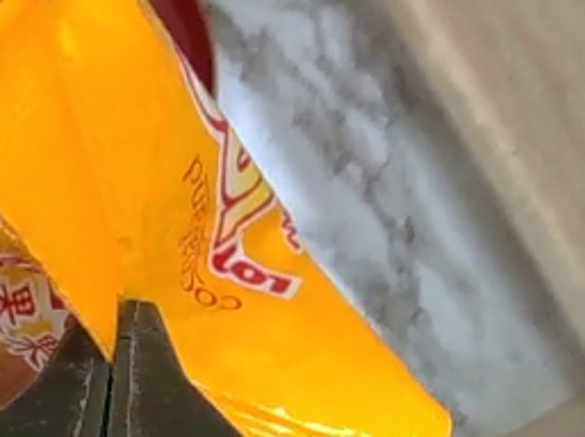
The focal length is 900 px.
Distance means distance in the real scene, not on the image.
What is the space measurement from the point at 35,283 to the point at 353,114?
1.616ft

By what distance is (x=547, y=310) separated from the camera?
61.9 cm

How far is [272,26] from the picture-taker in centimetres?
62.4

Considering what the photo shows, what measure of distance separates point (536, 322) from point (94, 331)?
20.77 inches

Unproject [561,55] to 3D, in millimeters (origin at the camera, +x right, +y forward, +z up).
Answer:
(116, 411, 71)

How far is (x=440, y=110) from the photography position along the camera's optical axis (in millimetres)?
641

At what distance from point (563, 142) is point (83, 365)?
0.323m

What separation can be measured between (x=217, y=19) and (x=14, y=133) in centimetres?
50.2

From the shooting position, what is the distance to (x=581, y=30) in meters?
0.418

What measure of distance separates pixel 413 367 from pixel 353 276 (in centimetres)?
6.8

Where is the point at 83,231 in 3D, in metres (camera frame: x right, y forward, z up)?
(-0.032, 0.134, -0.002)

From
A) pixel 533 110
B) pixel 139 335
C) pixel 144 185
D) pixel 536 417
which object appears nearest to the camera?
pixel 139 335

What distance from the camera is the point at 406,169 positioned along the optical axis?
0.621 m

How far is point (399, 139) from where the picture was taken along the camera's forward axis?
626 millimetres

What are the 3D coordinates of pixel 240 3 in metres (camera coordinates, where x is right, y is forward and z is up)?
(-0.037, 0.622, 0.150)

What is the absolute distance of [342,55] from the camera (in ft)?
2.077

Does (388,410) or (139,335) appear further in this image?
(388,410)

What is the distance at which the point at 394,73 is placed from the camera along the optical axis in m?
0.640

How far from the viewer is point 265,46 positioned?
0.618m

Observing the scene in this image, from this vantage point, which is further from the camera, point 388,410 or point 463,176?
point 463,176

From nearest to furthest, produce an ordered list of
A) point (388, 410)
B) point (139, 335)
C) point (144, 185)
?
point (139, 335) → point (144, 185) → point (388, 410)

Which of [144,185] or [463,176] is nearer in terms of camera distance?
[144,185]
